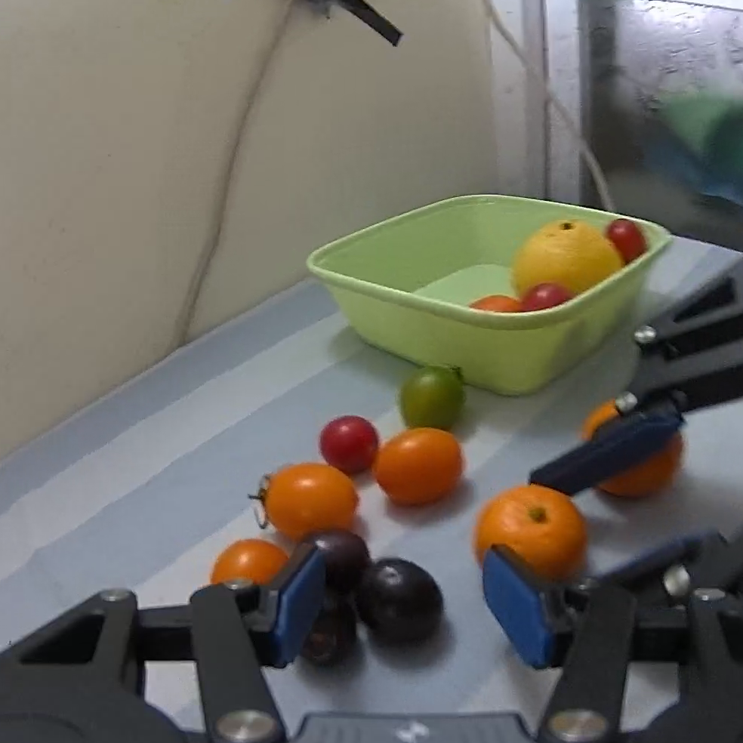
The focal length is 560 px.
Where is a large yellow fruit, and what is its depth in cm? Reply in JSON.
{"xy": [571, 254], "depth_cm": 28.9}
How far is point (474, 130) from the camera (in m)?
0.573
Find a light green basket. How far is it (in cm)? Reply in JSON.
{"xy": [420, 308], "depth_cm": 25.6}
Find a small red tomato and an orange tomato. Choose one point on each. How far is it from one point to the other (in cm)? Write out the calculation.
Small red tomato: at (349, 441), depth ≈ 23.8 cm
Orange tomato: at (420, 465), depth ≈ 21.4 cm
Difference in the image plane ≈ 3.1 cm
Depth difference = 23.8 - 21.4 = 2.4 cm
Straight-line distance = sqrt(difference in the image plane^2 + depth difference^2) = sqrt(3.1^2 + 2.4^2) = 3.9 cm
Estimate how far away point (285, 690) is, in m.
0.165
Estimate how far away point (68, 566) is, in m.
0.215
